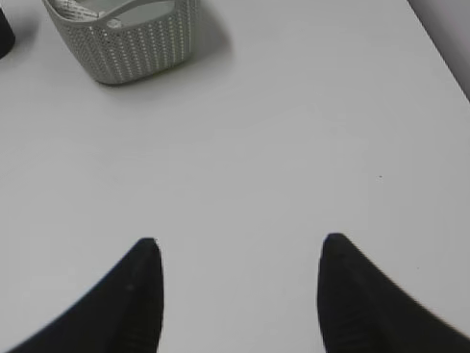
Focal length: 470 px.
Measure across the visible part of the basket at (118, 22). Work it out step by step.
Actual size: about 13.7 cm
Edge pixels: (53, 22), (197, 22)
Size in pixels = 197 - 53 = 144 px
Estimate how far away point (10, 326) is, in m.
0.349
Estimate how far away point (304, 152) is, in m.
0.434
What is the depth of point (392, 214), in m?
0.391
